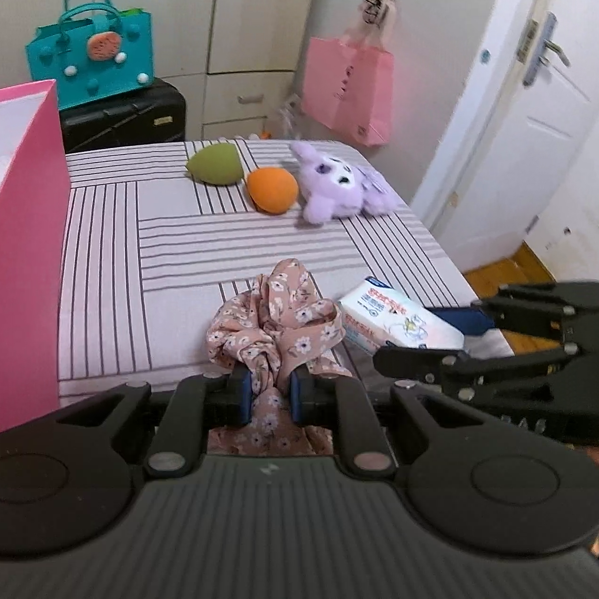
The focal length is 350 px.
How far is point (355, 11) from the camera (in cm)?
79.1
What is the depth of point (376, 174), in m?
0.332
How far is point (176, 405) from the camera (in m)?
0.085
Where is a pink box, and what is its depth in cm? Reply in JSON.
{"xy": [14, 250], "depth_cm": 13.4}
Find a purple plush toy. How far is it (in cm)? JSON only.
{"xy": [341, 188], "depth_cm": 30.1}
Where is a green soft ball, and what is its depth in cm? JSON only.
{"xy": [214, 164], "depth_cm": 31.0}
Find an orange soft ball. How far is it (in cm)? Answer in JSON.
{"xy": [272, 189], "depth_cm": 29.2}
